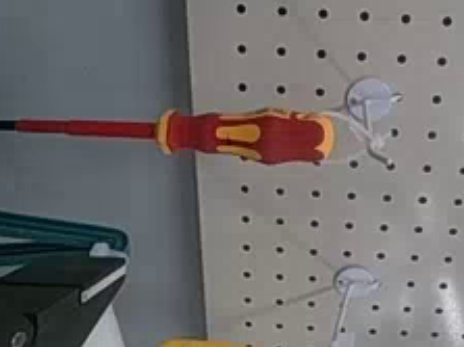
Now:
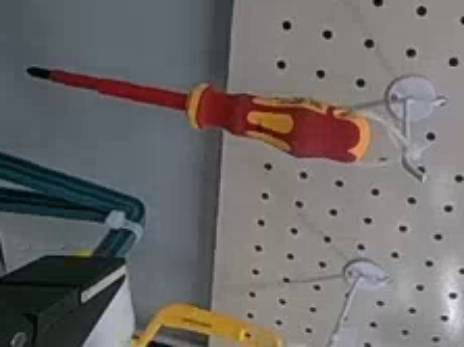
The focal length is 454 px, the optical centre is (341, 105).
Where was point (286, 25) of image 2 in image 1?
[241, 49]
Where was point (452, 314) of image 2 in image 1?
[445, 306]
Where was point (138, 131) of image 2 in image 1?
[110, 179]
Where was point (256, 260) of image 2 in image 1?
[247, 288]
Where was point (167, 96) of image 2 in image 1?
[135, 128]
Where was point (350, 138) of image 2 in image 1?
[315, 136]
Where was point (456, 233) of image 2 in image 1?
[435, 223]
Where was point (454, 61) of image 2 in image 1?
[402, 58]
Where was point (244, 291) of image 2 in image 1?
[240, 322]
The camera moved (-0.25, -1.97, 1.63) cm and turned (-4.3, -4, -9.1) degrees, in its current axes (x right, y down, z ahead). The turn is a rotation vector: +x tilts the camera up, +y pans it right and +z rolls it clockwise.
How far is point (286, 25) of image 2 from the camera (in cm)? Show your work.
Match in image 1: (241, 49)
Lens distortion: small
Without the rotation = (241, 49) rotated by (4.3, 4, 9.1) degrees = (285, 2)
Disparity in y = 2 − 25 = -23 px
Pixels from centre = 2 − 105 = -103 px
Depth = (focal length × move down − pixels from centre × move ahead) ÷ disparity = (454 × (-1.97) − (-103) × 1.63) ÷ (-23) = (-894.38 − (-167.89)) ÷ (-23) = -726.49 ÷ (-23) = 31.6 cm
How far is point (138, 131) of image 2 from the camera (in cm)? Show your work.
Match in image 1: (110, 179)
Lens distortion: small
Without the rotation = (110, 179) rotated by (4.3, 4, 9.1) degrees = (144, 109)
Disparity in y = 109 − 131 = -22 px
Pixels from centre = 109 − 105 = 4 px
Depth = (focal length × move down − pixels from centre × move ahead) ÷ disparity = (454 × (-1.97) − 4 × 1.63) ÷ (-22) = (-894.38 − 6.52) ÷ (-22) = -900.9 ÷ (-22) = 40.9 cm
